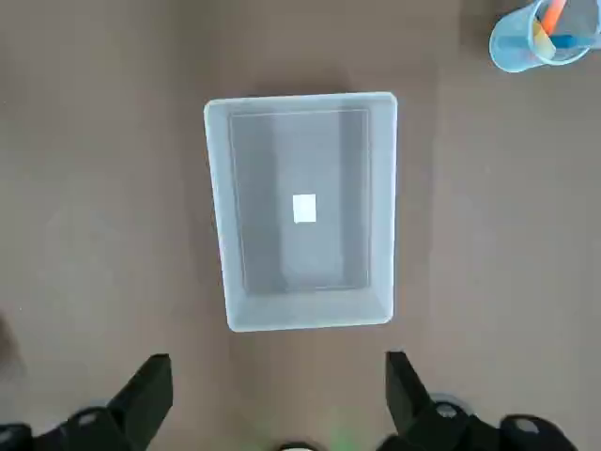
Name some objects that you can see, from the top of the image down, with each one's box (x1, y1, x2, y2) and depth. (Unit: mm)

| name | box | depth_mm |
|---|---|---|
| blue plastic cup | [489, 0, 598, 72] | 486 |
| yellow marker | [532, 19, 556, 59] | 447 |
| translucent plastic bin | [205, 92, 397, 332] | 574 |

